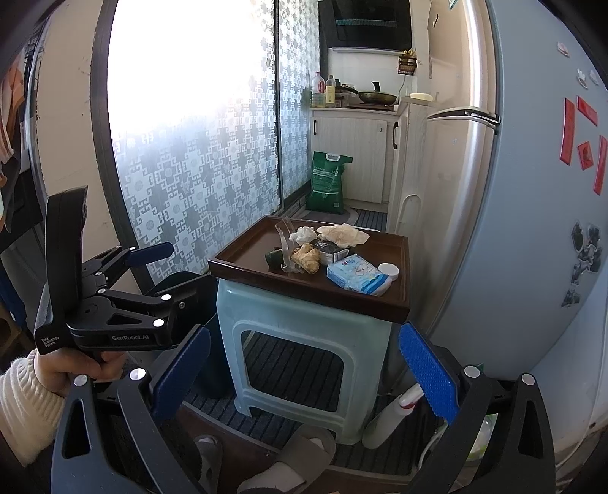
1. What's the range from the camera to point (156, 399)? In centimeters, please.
Around 5.7 cm
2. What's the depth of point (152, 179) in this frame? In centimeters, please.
Around 51.9 cm
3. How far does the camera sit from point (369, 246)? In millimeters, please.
Around 381 mm
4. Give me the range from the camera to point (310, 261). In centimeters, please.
Around 30.7 cm
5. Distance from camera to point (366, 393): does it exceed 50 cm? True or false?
False
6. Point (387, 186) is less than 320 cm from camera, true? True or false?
True
